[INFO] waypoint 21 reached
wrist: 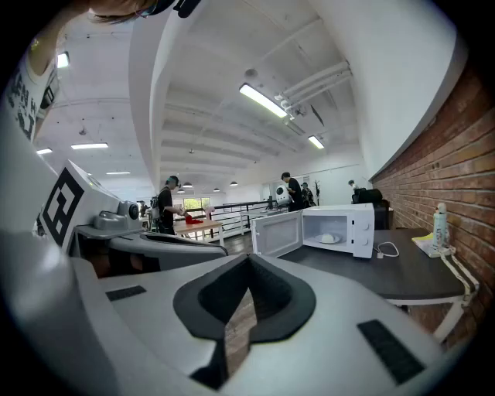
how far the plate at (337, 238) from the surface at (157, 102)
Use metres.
3.2
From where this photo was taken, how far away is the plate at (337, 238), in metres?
0.6
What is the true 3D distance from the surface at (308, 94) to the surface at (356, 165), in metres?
3.5
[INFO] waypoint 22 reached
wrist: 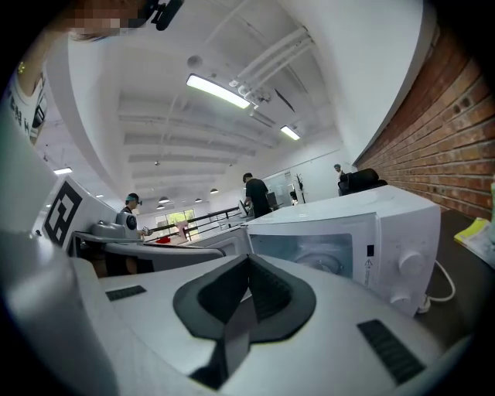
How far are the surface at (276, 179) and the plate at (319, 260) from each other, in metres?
4.8
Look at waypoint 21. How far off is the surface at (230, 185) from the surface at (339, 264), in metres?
5.4
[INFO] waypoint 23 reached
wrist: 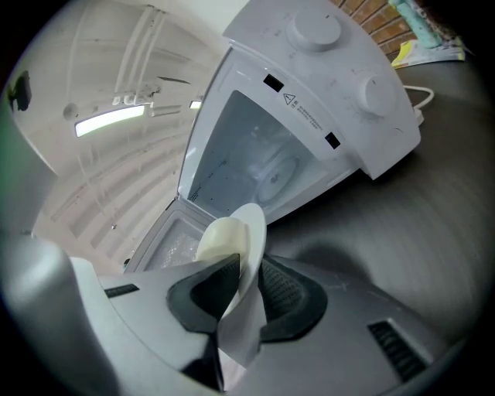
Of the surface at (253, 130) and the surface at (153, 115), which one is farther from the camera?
surface at (153, 115)
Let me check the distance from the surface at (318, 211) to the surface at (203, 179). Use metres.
0.3
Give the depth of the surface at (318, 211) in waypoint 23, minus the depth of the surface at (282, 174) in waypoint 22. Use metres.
-4.6
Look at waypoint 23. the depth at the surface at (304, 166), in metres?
0.2
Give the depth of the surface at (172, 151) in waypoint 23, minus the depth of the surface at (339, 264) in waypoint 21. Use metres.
3.3
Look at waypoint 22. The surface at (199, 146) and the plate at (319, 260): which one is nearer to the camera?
plate at (319, 260)
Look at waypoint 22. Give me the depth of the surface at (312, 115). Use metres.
2.9
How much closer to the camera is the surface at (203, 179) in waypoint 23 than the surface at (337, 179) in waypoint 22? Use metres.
3.1
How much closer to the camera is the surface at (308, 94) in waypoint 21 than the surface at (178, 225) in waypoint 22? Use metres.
1.1
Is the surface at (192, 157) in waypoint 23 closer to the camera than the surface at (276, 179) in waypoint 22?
yes
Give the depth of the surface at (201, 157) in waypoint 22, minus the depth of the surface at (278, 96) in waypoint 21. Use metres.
2.8
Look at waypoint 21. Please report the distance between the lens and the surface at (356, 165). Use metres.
3.3
